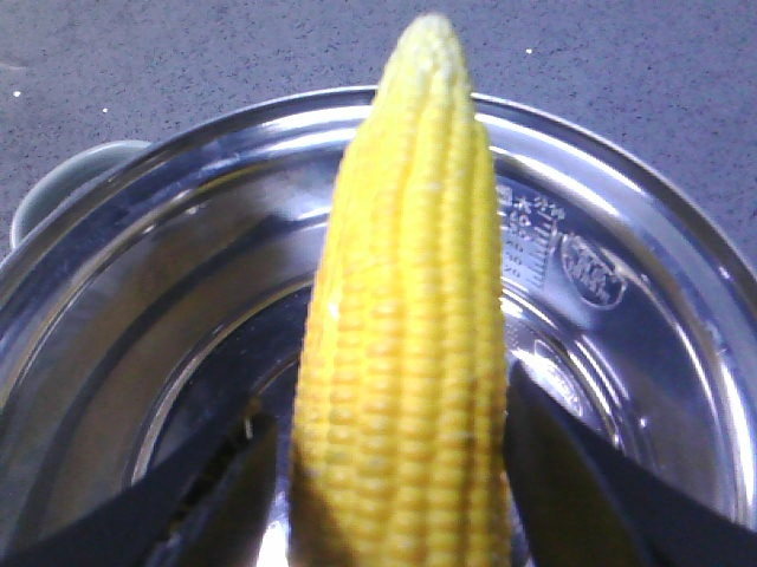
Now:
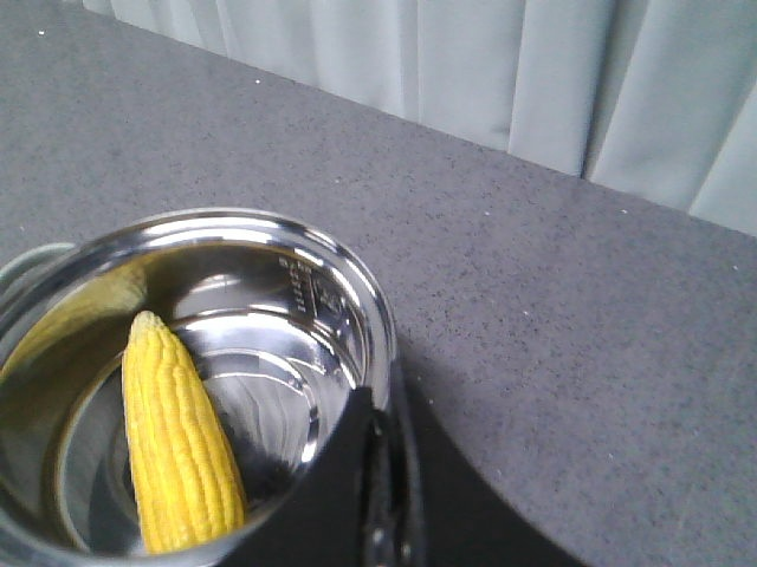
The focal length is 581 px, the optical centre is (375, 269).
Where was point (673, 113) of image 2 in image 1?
out of view
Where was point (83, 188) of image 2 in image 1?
[181, 58]
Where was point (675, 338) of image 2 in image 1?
out of view
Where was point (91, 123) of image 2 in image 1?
out of view
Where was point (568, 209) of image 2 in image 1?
out of view
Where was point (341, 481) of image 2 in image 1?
on the gripper
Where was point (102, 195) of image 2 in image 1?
[204, 68]
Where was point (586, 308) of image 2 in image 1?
out of view
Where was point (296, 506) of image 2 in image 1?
on the gripper
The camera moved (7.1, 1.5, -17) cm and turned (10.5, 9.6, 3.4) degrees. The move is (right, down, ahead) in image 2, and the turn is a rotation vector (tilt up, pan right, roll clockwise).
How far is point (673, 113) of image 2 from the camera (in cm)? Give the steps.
Match in image 1: out of view, so can't triangulate
Estimated depth ≈ 52.3 cm
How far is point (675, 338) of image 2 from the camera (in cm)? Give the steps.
Match in image 1: out of view, so can't triangulate
Estimated depth ≈ 47.1 cm
